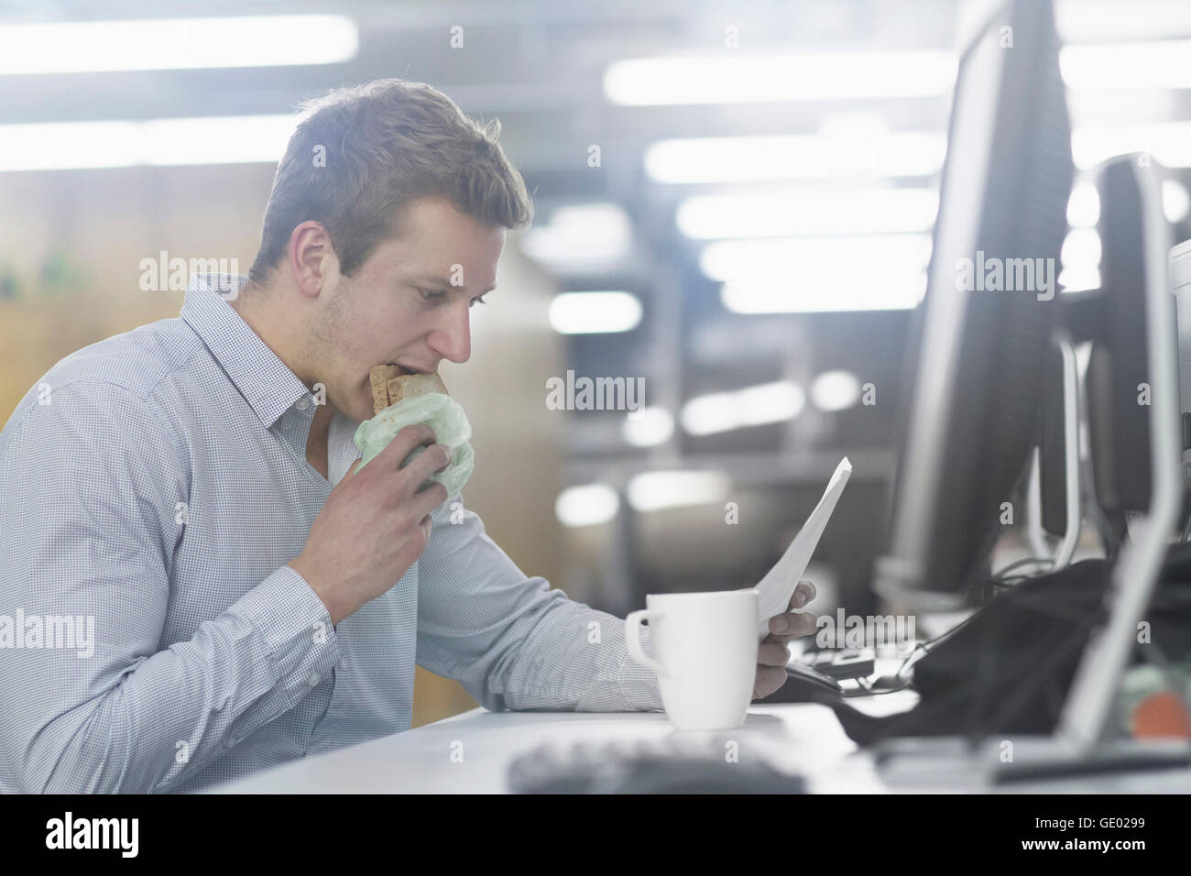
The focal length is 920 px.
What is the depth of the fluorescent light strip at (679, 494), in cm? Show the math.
Endpoints: (626, 494), (730, 483)
True size ≈ 30.9 cm
Apparent size = √((730 − 626)² + (494 − 483)²) = 105 px
Distance from the camera = focal length × true size ÷ apparent size = 920 × 30.9 ÷ 105 = 270.7 cm
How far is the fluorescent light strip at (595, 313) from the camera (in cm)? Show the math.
Endpoints: (548, 314), (643, 310)
True size ≈ 28.5 cm
Apparent size = √((643 − 548)² + (314 − 310)²) = 95 px
Distance from the camera = focal length × true size ÷ apparent size = 920 × 28.5 ÷ 95 = 276.0 cm
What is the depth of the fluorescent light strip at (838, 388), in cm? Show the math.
Endpoints: (809, 391), (860, 391)
True size ≈ 15.1 cm
Apparent size = 860 − 809 = 51 px
Distance from the camera = focal length × true size ÷ apparent size = 920 × 15.1 ÷ 51 = 272.4 cm
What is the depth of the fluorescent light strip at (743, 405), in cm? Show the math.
Endpoints: (681, 420), (805, 397)
True size ≈ 37.6 cm
Apparent size = √((805 − 681)² + (420 − 397)²) = 126 px
Distance from the camera = focal length × true size ÷ apparent size = 920 × 37.6 ÷ 126 = 274.5 cm
